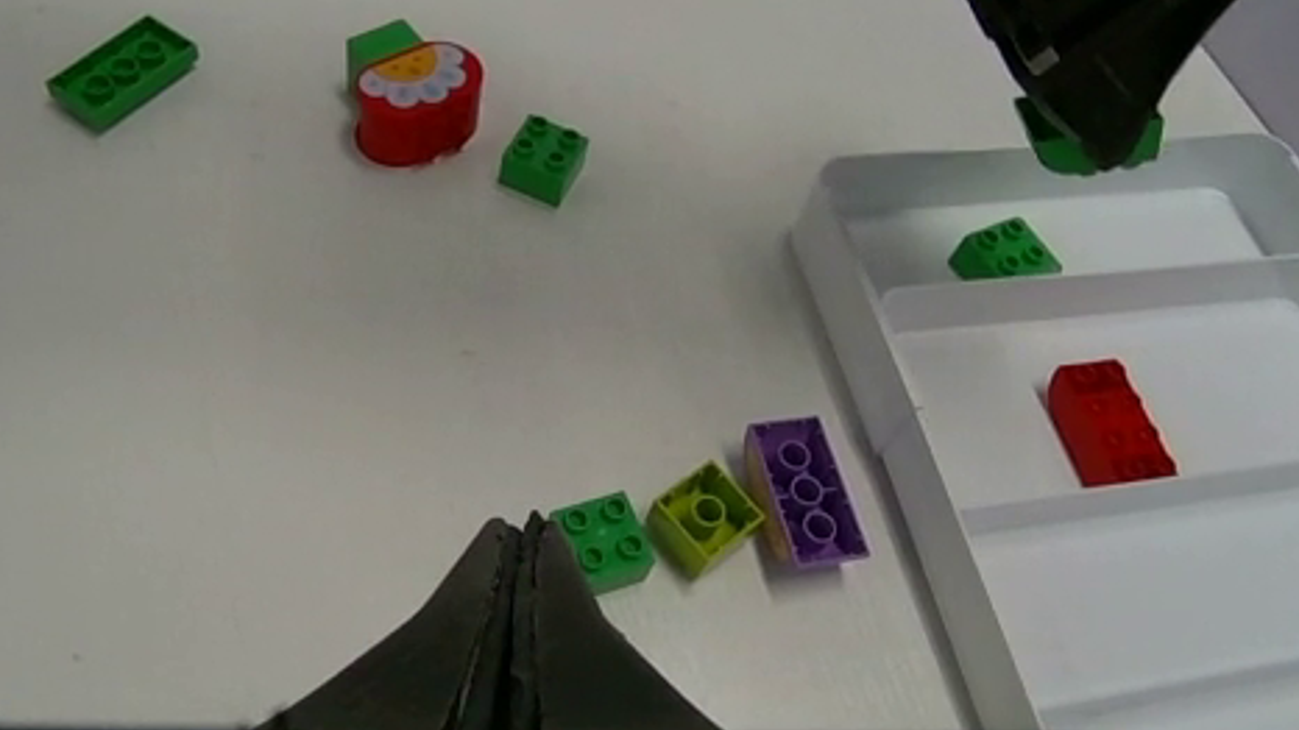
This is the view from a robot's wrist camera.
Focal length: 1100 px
Q1. What's the actual width across the green square near <701, 519>? Use a full sentence.
A1. Measured across, the green square near <701, 519> comes to 3.8 cm.

Q2. What's the actual width across the red lego near <422, 90>? Use a full sentence.
A2. Measured across, the red lego near <422, 90> comes to 5.5 cm.

Q3. Give me the depth of the red lego near <422, 90>. Use a full sentence.
A3. The red lego near <422, 90> lies at roughly 49.9 cm from the camera.

Q4. Tell me how far it is between the green brick near <143, 59> and the red lego near <422, 90>. Use a full sentence.
A4. From the green brick near <143, 59> to the red lego near <422, 90> it is 13.4 cm.

Q5. The white tray near <1241, 619> is how far from the green square near <701, 519>? Use a full sentence.
A5. The distance from the green square near <701, 519> to the white tray near <1241, 619> is 23.6 cm.

